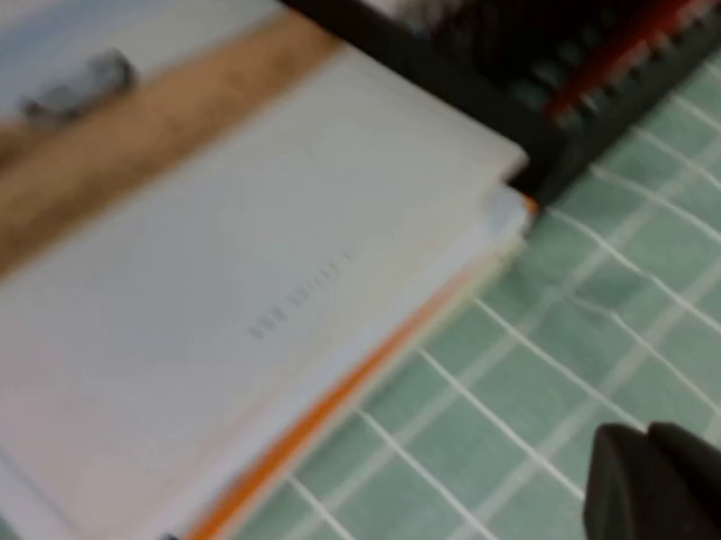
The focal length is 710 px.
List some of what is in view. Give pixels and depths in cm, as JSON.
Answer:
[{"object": "table", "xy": [551, 377], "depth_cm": 33.4}]

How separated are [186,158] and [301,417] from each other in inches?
5.72

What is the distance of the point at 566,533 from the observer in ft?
0.988

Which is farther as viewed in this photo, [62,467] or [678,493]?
[62,467]

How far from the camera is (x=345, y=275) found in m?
0.298

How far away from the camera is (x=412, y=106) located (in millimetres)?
355

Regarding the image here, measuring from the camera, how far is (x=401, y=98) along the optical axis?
1.173 feet

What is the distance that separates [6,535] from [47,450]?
0.140 feet

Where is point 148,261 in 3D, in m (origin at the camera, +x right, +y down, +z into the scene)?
(-0.091, -0.004, 0.305)

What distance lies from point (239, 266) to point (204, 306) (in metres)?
0.024

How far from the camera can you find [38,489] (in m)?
0.247

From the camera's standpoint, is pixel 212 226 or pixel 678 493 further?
pixel 212 226

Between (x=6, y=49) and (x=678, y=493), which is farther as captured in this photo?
(x=6, y=49)

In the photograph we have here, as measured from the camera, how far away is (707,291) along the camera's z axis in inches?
14.34

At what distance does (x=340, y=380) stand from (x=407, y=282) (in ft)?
0.162

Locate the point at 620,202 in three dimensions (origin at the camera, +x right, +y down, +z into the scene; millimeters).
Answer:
(143, -37, 392)

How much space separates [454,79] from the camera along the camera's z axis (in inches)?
13.63

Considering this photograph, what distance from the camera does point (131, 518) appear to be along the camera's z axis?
0.794 ft
